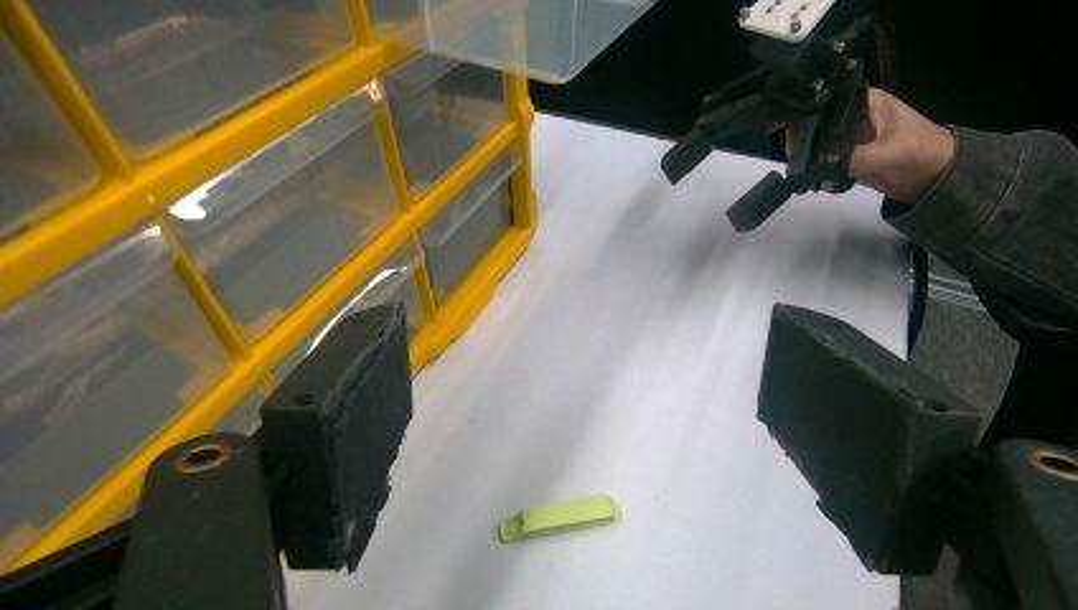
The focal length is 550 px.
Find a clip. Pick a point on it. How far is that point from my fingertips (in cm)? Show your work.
Where the fingertips would meet: at (586, 341), depth ~ 11.4 cm
Clip: at (560, 519), depth ~ 31.0 cm
Forward = object depth - fingertip depth = 31.0 - 11.4 = 19.6 cm
Right of the fingertips ~ 0.2 cm
Down from the fingertips ~ 11.3 cm
Total distance = sqrt(forward**2 + right**2 + down**2) = sqrt(19.6**2 + 0.2**2 + 11.3**2) = 22.6 cm
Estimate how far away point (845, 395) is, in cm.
8.1
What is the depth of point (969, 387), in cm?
108.1
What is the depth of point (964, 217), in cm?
37.7
